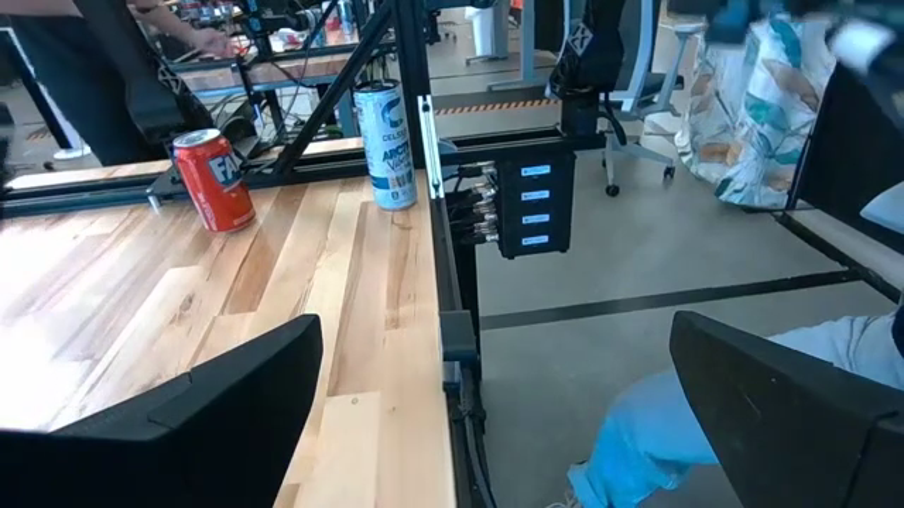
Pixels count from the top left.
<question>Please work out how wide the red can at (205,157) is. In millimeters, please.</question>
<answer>Approximately 66 mm</answer>
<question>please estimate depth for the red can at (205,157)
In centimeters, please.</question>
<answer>Approximately 54.6 cm</answer>
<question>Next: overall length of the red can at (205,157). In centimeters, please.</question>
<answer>Approximately 12.7 cm</answer>
